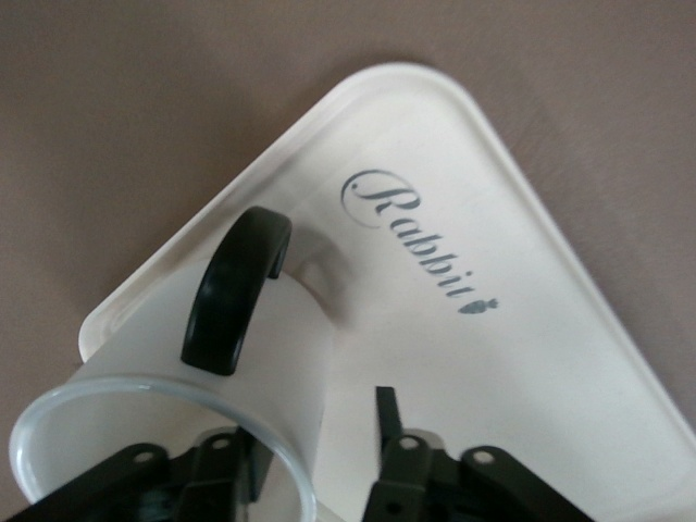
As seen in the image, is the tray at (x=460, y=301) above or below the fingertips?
In the image, the tray at (x=460, y=301) is above the fingertips.
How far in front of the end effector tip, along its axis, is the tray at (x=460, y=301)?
0.031 m or so.
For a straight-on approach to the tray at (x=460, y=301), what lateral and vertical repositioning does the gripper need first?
Jog 0.060 m to the right and 0.043 m up.
